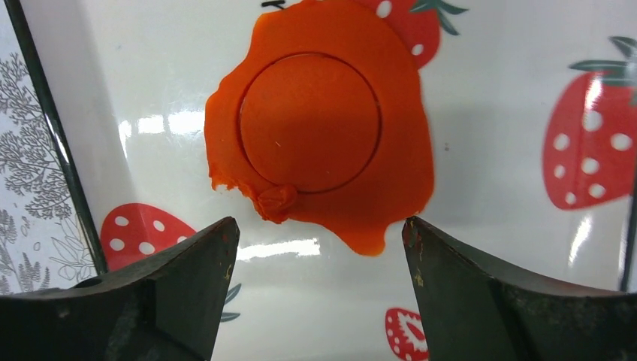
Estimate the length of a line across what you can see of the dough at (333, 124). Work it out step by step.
Real size ≈ 10.8 cm
Endpoints: (274, 222), (392, 27)
Size in pixels = sqrt((392 - 274)^2 + (222 - 27)^2) = 228 px
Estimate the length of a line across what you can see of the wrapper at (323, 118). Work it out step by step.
Real size ≈ 11.0 cm
Endpoints: (239, 66), (433, 186)
Size in pixels = sqrt((433 - 239)^2 + (186 - 66)^2) = 228 px
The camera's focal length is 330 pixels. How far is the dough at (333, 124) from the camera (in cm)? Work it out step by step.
Depth = focal length * real size / size in pixels = 330 * 10.8 / 228 = 15.6 cm
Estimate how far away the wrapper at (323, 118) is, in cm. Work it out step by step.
Depth = focal length * real size / size in pixels = 330 * 11.0 / 228 = 15.9 cm
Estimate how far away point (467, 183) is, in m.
0.165
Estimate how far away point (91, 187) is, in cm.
16.2
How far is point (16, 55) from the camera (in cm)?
14.5
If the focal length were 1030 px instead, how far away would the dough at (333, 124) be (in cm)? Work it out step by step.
Depth = focal length * real size / size in pixels = 1030 * 10.8 / 228 = 48.8 cm
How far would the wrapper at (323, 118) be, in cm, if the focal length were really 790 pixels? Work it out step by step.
Depth = focal length * real size / size in pixels = 790 * 11.0 / 228 = 38.1 cm
